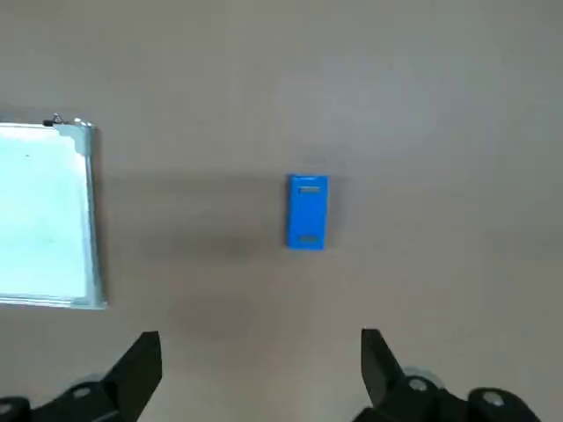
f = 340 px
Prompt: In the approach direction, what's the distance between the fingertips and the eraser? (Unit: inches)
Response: 13.1 inches

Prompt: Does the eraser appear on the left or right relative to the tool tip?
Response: right

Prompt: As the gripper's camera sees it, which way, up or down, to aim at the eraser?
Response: up

